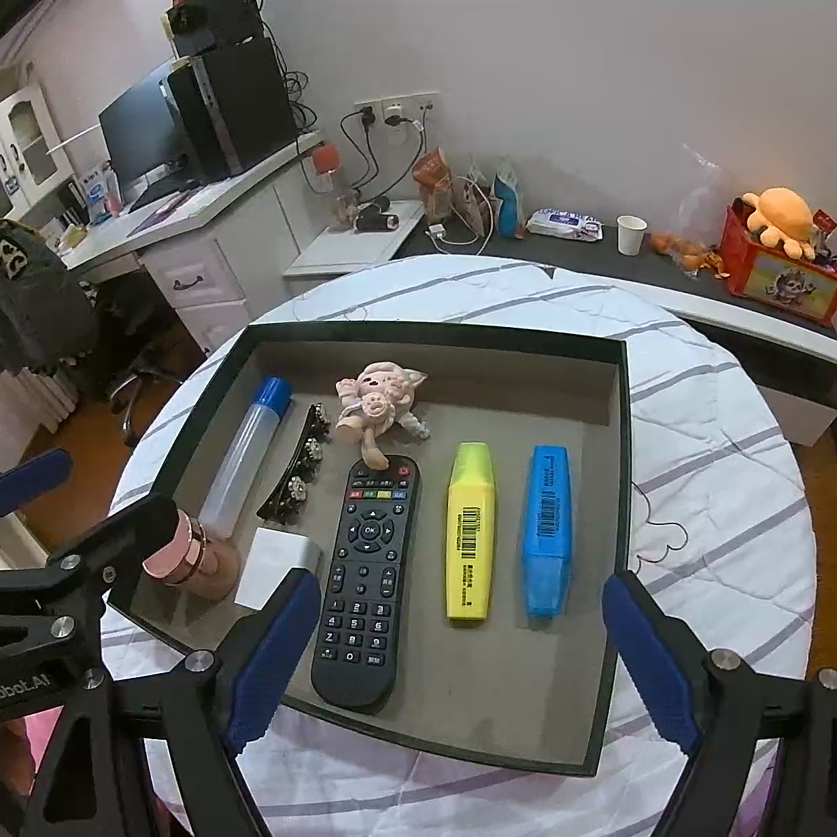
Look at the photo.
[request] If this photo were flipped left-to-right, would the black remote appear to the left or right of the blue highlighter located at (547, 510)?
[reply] right
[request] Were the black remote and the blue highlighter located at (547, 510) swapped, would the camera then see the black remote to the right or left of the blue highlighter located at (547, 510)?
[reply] right
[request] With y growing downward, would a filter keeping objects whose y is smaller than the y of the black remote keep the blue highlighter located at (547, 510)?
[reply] yes
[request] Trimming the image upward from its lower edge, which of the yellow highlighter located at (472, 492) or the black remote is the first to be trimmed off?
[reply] the black remote
